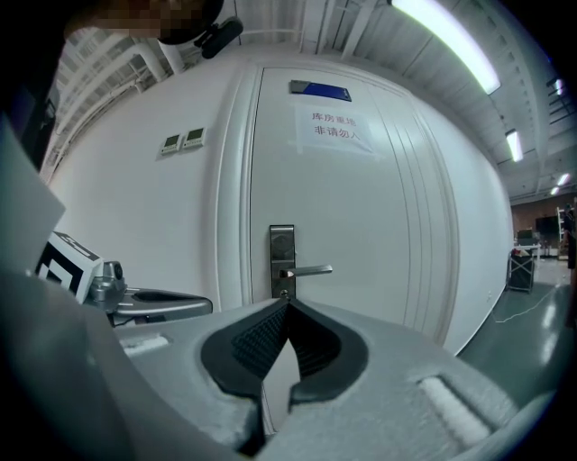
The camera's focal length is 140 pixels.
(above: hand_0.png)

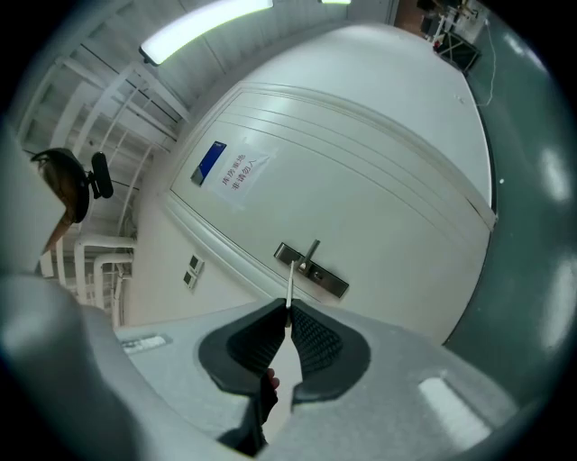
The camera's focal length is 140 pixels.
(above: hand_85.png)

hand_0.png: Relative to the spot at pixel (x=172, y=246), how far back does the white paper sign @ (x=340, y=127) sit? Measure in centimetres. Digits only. 7.5
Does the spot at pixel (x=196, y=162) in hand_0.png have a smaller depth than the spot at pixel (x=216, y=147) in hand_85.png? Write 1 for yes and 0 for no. 1
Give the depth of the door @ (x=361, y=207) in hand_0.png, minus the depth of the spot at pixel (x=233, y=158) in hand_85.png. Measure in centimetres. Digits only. -24.2
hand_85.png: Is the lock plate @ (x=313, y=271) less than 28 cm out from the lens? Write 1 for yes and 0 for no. 0
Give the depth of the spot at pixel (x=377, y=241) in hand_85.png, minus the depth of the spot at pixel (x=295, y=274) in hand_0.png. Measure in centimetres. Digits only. 18.6
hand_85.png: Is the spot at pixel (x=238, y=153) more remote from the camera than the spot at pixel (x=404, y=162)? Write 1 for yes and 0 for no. 1
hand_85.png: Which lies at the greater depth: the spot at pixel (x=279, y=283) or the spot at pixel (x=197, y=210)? spot at pixel (x=197, y=210)
